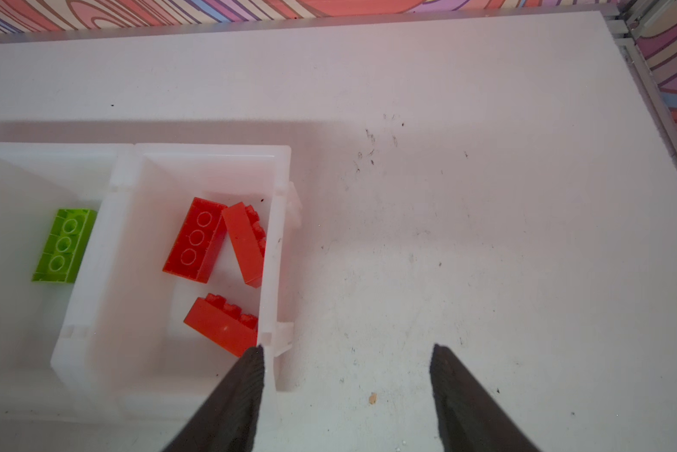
what's the forward distance to the end bin at x=210, y=151 from the fingertips along the tool axis
I need it in mm.
148
how much do we shift the wrist sideways to center the fingers on the end bin at x=210, y=151
I need it in mm.
97 to the left
